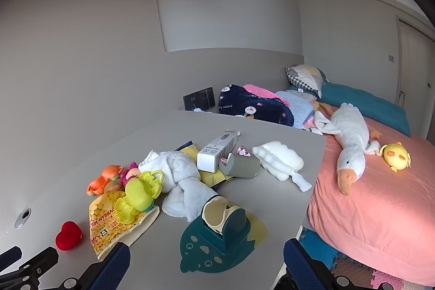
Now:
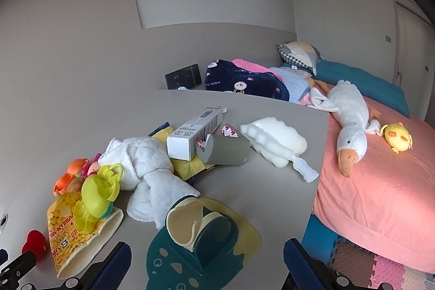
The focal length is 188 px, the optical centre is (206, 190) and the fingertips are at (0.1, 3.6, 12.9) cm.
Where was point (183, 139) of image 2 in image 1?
[210, 156]
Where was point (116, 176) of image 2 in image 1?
[157, 180]
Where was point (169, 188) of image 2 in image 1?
[200, 191]
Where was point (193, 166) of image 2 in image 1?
[216, 177]
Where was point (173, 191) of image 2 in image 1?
[202, 194]
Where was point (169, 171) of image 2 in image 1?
[198, 179]
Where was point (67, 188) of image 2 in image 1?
[105, 188]
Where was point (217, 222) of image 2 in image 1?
[238, 213]
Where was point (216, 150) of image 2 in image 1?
[235, 165]
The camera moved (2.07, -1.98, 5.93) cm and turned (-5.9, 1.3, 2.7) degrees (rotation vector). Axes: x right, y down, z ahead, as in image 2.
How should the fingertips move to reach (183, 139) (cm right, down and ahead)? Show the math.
Match in image 1: (210, 156)
Lens distortion: small
Corrected for the turn = (210, 156) rotated by (5.9, -1.3, -2.7) degrees = (204, 136)
Shift in x = 204 − 183 = 21 px
Pixels from centre = 204 − 206 = -2 px
Depth = (focal length × move right − pixels from centre × move ahead) ÷ shift = (188 × 2.07 − (-2) × 5.93) ÷ 21 = (389.16 − (-11.86)) ÷ 21 = 401.02 ÷ 21 = 19.1 cm
Right of the camera = (x − centre x) × depth ÷ focal length = (183 − 206) × 19.1 ÷ 188 = -2.3 cm
Down from the camera = (y − centre y) × depth ÷ focal length = (139 − 190) × 19.1 ÷ 188 = -5.2 cm
Offset = (right, down, depth) − fingertips = (-2.3, -5.2, 19.1) − (0.1, 3.6, 12.9) = (-2.4, -8.8, 6.2) cm
Is that point where the fingertips would close? no
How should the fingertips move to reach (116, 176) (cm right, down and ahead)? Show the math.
Match in image 1: (157, 180)
Lens distortion: too large to triangulate
Depth by eye ≈ 17.2 cm
Right of the camera ≈ -9.0 cm
Down from the camera ≈ -1.4 cm
Offset = (right, down, depth) − fingertips = (-9.0, -1.4, 17.2) − (0.1, 3.6, 12.9) = (-9.1, -5.0, 4.3) cm
Is that point where the fingertips would close? no
